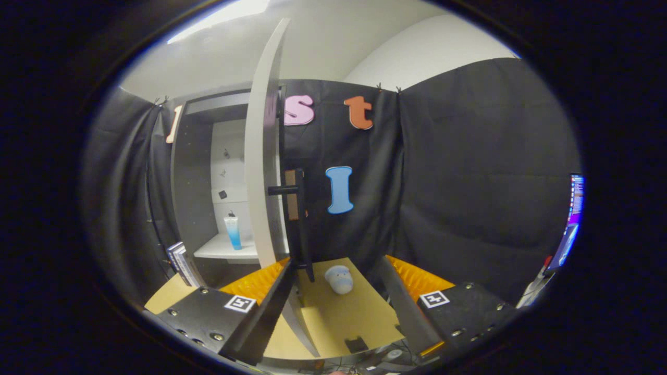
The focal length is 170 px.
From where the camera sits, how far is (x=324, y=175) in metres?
0.938

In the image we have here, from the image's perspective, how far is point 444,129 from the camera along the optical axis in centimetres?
74.9

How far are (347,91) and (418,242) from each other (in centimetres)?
118.4

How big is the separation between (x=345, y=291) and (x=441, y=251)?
579mm

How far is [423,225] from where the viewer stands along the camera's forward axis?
908mm

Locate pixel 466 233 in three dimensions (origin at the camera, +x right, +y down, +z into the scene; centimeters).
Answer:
(64.4, 22.5, 65.4)

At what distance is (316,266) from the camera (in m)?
0.913

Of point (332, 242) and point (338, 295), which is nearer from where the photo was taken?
point (338, 295)

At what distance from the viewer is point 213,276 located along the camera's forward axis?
1.586ft

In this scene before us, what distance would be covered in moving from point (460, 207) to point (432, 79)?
3.019 ft

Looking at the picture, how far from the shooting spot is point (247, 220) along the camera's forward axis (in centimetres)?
68.3

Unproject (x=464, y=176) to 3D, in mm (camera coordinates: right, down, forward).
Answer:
(629, -100, 674)

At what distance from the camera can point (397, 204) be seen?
1090mm

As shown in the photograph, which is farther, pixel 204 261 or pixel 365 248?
pixel 365 248

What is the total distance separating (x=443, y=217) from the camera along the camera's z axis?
795 millimetres

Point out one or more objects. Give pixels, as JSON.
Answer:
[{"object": "open cabinet door", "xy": [264, 155]}]

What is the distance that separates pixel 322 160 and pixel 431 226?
75.6 cm

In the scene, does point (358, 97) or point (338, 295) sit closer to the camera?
point (338, 295)
